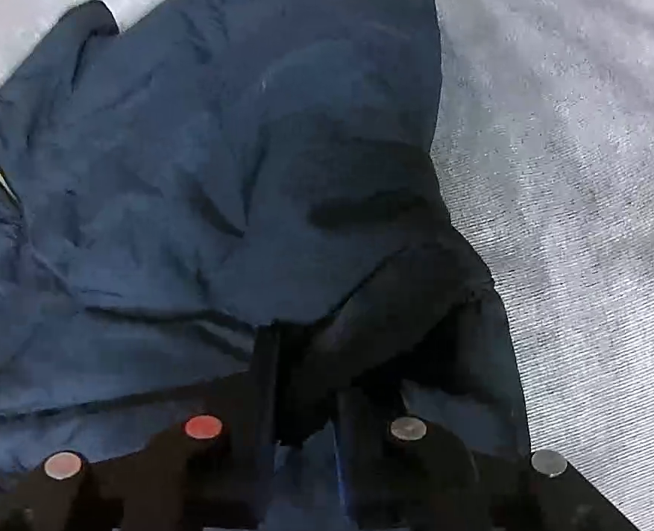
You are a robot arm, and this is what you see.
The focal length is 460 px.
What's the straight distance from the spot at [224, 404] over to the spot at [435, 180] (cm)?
9.5 centimeters

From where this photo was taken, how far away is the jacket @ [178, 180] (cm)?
17.0 centimeters

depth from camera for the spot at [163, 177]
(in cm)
17.3 centimeters

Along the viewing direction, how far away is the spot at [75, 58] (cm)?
23.9 centimeters

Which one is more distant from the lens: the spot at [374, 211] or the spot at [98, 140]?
the spot at [98, 140]

